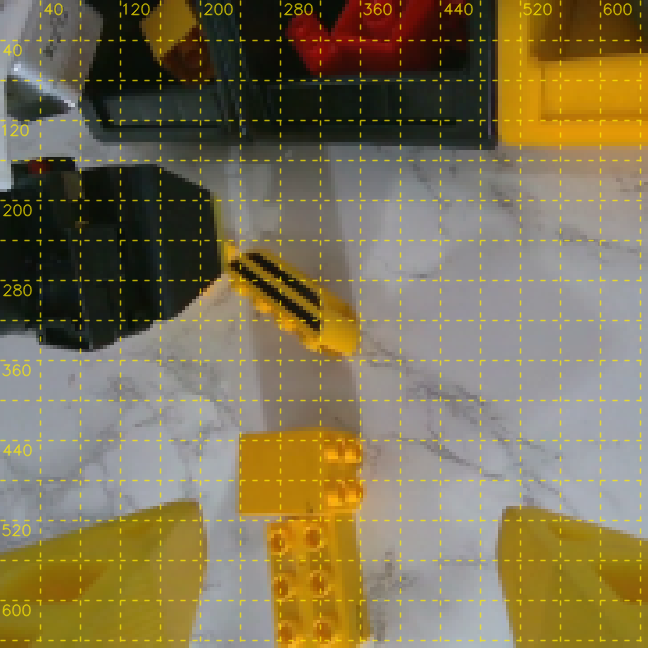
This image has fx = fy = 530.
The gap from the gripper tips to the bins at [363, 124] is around 0.18 m.
